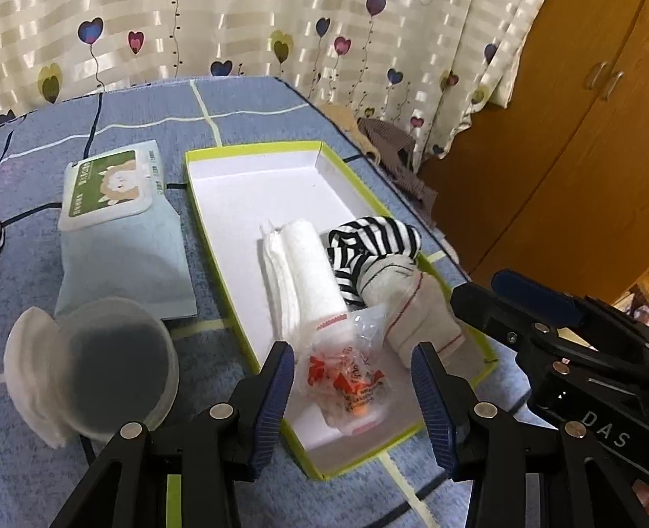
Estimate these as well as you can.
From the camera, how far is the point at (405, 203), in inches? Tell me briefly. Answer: About 13.2 inches from the camera.
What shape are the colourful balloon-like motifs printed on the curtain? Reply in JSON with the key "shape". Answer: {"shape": "heart"}
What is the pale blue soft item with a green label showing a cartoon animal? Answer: It looks like a pack of wet wipes.
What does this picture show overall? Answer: Robot grippers are over a blue patterned cloth surface holding an open tray of rolled cloths and a small plastic packet, with a wipes pack and a plastic container beside it.
